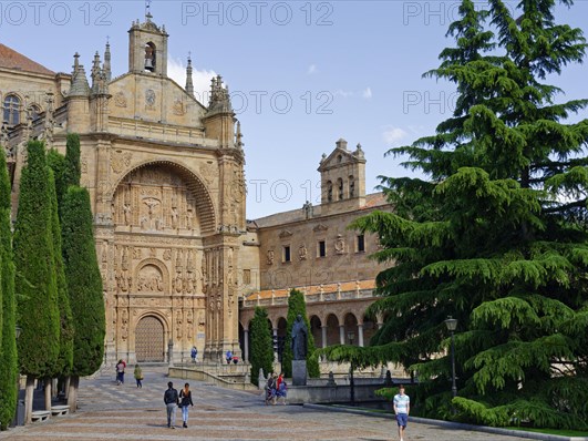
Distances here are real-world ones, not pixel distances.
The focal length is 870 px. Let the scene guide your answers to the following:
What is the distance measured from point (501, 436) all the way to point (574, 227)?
237 inches

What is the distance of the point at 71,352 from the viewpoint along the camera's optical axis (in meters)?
23.4

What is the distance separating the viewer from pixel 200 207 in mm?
51632

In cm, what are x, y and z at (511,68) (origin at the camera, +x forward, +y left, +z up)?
(2159, -539, 378)

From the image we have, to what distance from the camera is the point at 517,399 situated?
18.9 metres

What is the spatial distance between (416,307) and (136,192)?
2917 cm

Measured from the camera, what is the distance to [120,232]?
1923 inches

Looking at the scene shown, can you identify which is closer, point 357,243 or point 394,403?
point 394,403

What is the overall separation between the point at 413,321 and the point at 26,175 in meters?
11.0

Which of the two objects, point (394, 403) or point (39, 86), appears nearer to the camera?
point (394, 403)

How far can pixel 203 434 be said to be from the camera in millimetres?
19507

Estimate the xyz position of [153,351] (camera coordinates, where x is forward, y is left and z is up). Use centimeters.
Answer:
(5003, 811, -756)

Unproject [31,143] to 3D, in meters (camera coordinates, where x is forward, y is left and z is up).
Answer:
(23.69, 7.17, 2.10)

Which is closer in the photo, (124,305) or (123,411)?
(123,411)

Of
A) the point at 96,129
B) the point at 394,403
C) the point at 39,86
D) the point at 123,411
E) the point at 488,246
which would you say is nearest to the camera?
the point at 394,403

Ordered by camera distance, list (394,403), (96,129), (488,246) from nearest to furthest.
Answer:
(394,403) → (488,246) → (96,129)

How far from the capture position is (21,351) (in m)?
21.4

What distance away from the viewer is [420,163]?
22906mm

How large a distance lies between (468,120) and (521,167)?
1.90 meters

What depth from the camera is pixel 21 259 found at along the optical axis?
866 inches

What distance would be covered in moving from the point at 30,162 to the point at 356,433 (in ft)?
36.8

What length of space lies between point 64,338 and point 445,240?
34.3 feet

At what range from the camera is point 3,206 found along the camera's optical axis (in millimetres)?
20142
